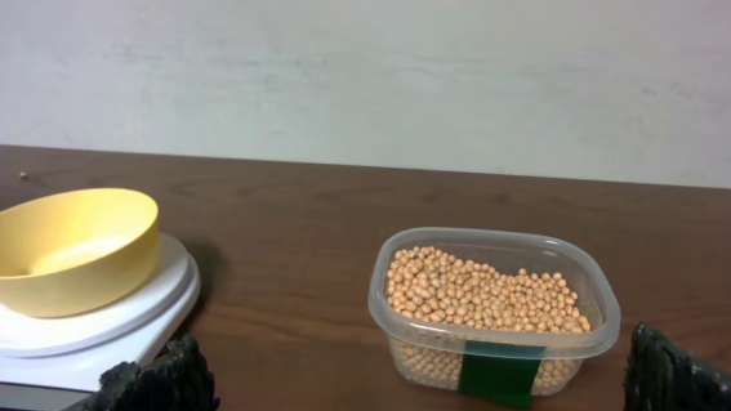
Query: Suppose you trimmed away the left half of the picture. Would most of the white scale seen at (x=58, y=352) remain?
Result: no
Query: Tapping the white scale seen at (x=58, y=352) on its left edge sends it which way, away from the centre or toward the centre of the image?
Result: toward the centre
